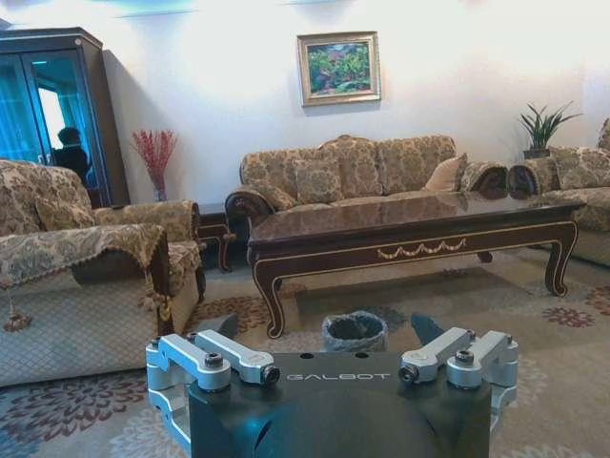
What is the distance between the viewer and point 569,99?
3943mm

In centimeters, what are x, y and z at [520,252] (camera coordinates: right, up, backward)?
(157.7, -13.3, -274.9)

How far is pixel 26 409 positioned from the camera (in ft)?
4.861

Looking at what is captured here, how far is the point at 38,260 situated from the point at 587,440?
6.135ft

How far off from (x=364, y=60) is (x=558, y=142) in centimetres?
226.8

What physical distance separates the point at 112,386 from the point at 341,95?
3160mm

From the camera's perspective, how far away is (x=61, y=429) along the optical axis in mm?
1345

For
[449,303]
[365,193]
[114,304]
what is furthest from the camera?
[365,193]

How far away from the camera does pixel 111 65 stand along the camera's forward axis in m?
3.450

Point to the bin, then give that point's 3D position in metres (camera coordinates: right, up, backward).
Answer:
(354, 330), at (0.181, -0.367, -1.433)

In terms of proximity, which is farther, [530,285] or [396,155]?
[396,155]

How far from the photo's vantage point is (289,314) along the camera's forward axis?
2156mm

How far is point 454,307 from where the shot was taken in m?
2.017

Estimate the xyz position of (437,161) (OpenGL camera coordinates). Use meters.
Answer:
(1.250, 0.690, -3.568)

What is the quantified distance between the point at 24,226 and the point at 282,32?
287.0cm

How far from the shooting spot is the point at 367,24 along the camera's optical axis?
3.610 meters

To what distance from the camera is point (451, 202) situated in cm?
229.6

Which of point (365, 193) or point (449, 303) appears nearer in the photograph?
point (449, 303)
